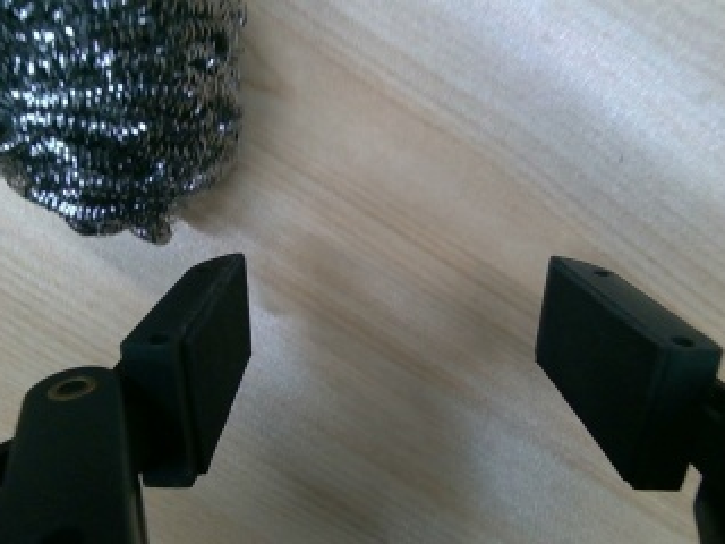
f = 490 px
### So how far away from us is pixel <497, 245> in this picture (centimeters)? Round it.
12 centimeters.

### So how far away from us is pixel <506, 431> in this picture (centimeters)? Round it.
12 centimeters.

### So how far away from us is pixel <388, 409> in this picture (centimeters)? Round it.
12 centimeters.

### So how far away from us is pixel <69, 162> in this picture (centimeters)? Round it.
8 centimeters.

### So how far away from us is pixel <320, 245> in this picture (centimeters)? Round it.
12 centimeters.

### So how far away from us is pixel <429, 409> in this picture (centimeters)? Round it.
12 centimeters.

